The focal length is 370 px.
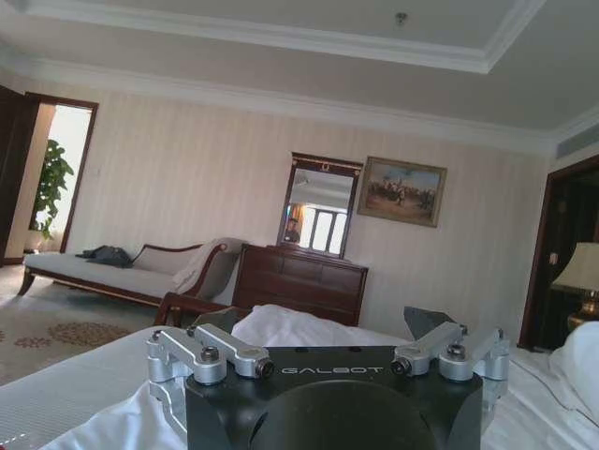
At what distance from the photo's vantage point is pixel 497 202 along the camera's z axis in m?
3.618

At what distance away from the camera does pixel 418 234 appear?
3.677m

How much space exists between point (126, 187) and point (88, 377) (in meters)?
3.309

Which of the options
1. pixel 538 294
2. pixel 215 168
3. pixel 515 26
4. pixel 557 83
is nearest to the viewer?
pixel 515 26

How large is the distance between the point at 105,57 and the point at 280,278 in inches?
115.06

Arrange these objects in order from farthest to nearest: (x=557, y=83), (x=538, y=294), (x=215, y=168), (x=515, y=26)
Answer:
1. (x=215, y=168)
2. (x=538, y=294)
3. (x=557, y=83)
4. (x=515, y=26)

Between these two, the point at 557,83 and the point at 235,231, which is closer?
the point at 557,83

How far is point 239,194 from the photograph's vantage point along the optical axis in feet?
12.796

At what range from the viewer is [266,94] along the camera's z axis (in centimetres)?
391.1

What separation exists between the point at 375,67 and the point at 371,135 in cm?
89.4

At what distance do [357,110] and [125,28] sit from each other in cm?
224.3

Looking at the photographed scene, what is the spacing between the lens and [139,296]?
3.174 metres

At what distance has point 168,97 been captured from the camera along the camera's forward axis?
4058 mm

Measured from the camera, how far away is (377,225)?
3727 mm

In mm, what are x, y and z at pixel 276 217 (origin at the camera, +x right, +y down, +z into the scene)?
(-255, -134, 3840)

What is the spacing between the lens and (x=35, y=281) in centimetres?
385.9

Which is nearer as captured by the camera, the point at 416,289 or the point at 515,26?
the point at 515,26

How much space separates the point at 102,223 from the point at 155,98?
1.495 metres

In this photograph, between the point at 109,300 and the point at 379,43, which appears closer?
the point at 379,43

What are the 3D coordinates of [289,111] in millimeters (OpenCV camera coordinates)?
(-122, -1258, 3906)

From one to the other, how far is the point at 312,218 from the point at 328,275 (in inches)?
28.17

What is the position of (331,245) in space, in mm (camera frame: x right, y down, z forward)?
(309, 153, 3735)

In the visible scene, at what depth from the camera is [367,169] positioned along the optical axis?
3773 millimetres
